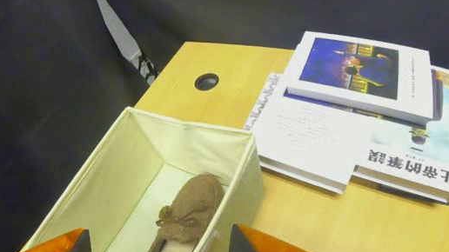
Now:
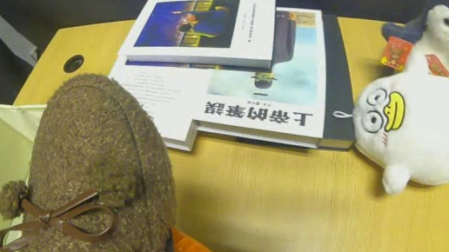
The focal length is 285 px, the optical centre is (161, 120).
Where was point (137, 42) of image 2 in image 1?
[302, 76]
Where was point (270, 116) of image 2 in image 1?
[423, 171]
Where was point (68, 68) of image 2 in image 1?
[200, 85]
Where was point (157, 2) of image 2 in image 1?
[315, 36]
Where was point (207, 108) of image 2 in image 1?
[370, 155]
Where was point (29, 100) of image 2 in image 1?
[151, 109]
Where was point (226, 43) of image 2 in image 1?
[392, 95]
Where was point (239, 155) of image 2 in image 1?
[378, 202]
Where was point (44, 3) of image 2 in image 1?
[176, 11]
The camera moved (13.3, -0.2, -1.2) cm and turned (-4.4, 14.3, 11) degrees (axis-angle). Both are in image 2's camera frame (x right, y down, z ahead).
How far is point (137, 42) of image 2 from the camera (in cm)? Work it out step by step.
In image 1: (302, 76)
Lens distortion: too large to triangulate
Estimated depth ≈ 45.1 cm
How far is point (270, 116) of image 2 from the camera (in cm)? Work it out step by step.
In image 1: (423, 171)
Lens distortion: too large to triangulate
Estimated depth ≈ 33.4 cm
